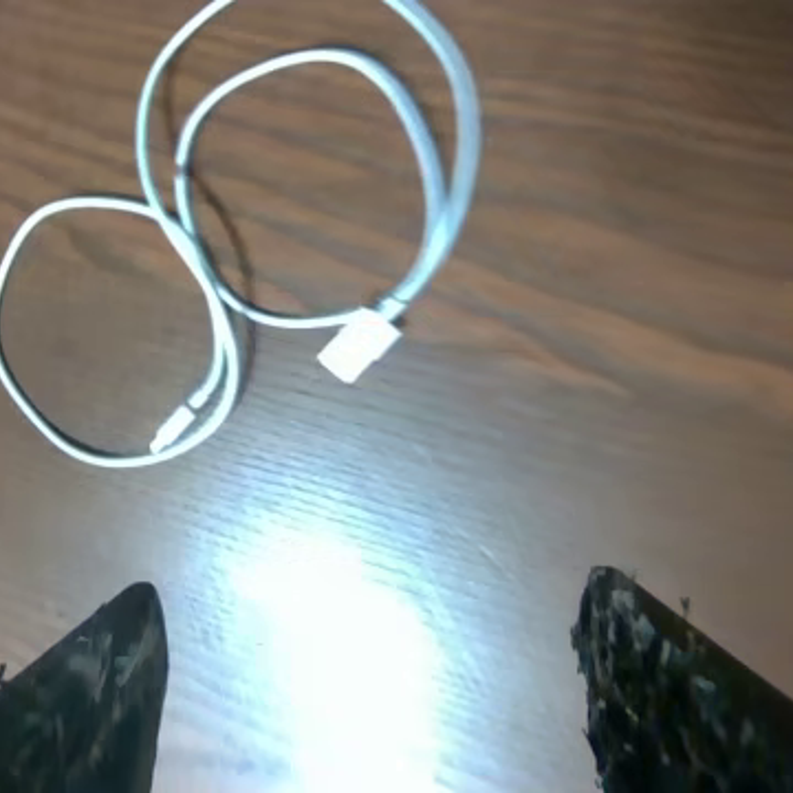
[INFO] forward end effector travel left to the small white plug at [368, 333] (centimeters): 16.5
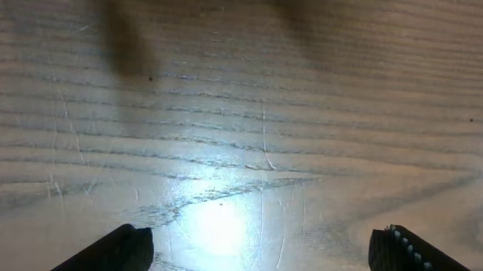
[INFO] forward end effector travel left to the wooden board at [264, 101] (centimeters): 7.1
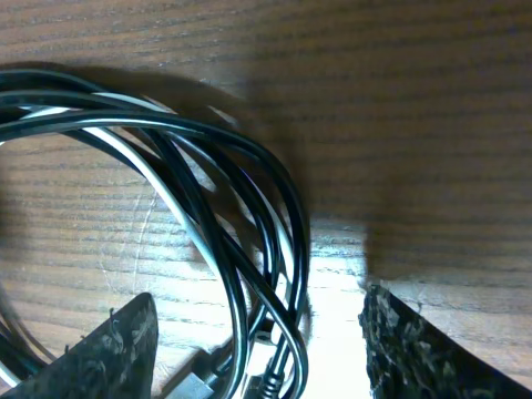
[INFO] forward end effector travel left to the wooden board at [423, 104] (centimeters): 1.6
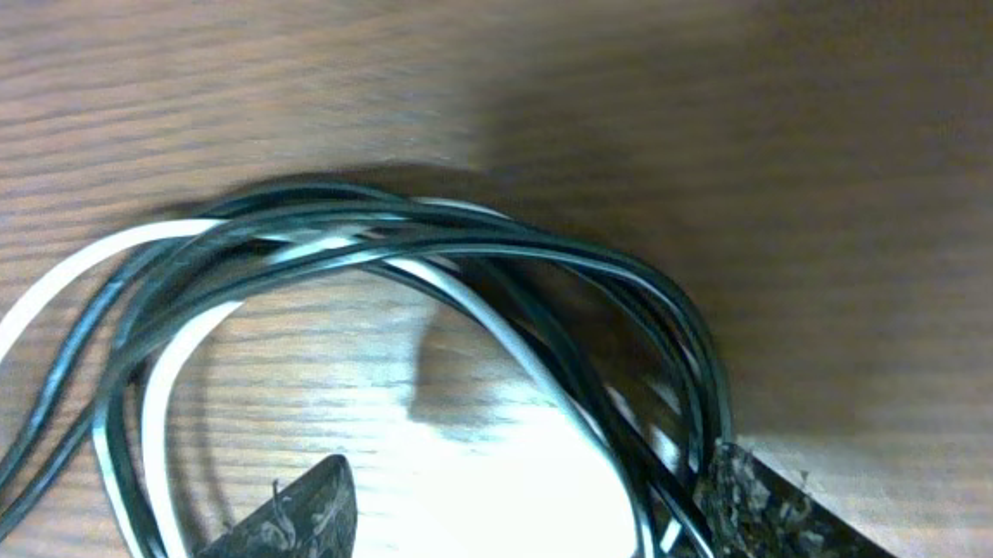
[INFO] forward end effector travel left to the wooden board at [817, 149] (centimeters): 2.3
